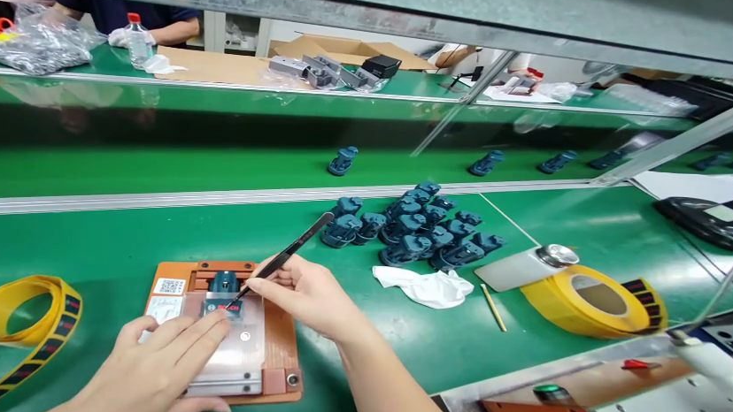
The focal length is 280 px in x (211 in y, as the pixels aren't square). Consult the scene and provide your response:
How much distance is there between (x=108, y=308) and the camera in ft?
0.908

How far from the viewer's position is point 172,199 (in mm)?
450

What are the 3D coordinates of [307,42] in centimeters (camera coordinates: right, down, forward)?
(-33.7, -127.5, 159.3)

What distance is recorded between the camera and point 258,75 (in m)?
0.918

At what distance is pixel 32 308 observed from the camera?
0.756 ft

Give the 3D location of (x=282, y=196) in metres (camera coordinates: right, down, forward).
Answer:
(-0.164, -0.024, 0.536)

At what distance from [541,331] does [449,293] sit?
0.170 metres

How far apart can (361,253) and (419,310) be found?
13.4 centimetres

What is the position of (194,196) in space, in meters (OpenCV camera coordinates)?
(-0.336, -0.025, 0.486)

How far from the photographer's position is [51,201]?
1.134 feet

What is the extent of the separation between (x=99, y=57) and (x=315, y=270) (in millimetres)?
1362

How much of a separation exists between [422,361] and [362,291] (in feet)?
0.429

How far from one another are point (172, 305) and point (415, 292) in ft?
1.155

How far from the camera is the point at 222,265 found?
32.7cm

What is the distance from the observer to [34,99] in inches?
39.60

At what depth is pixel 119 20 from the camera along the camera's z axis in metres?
0.726

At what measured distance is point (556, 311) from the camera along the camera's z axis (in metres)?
0.552
